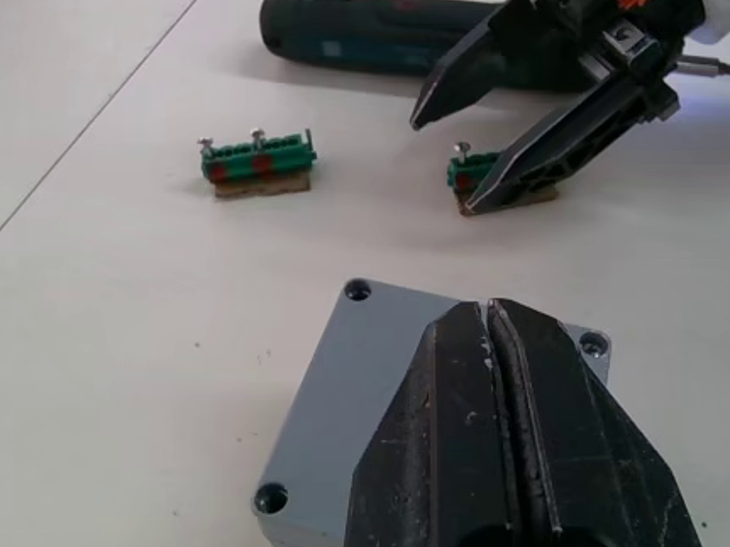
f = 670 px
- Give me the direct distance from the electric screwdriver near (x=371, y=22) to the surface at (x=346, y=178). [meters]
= 0.076
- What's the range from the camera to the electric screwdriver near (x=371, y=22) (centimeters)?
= 31.5
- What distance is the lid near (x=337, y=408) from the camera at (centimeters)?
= 17.2
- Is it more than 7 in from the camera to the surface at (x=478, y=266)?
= yes
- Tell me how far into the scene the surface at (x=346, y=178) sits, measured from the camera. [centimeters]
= 30.8
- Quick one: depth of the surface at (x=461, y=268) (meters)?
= 0.267
